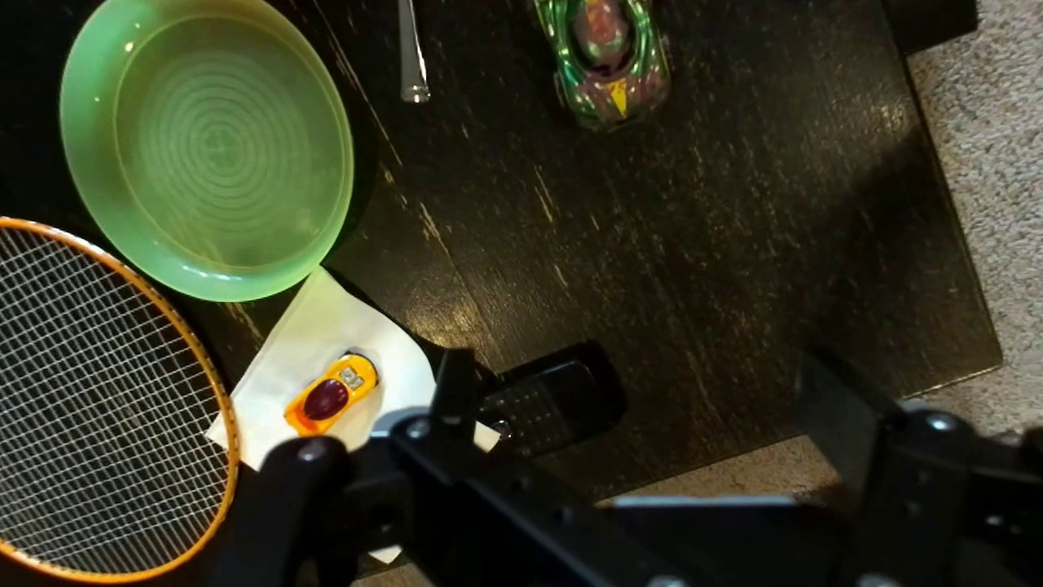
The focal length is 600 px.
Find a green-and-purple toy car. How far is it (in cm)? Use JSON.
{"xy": [604, 62], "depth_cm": 28.4}
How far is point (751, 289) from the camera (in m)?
0.348
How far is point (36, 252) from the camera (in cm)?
41.8
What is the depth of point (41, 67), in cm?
38.1
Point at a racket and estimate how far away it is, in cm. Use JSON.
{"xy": [107, 399], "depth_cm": 44.4}
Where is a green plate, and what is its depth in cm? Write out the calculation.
Position in the image: (213, 152)
Opposite edges: (63, 151), (353, 151)
Span in the image = 353 − 63 = 290 px
Real span ≈ 18.3 cm
Depth = focal length × real span / span in the image = 600 × 18.3 / 290 = 37.9 cm
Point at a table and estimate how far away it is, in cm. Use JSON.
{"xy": [693, 244], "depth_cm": 34.6}
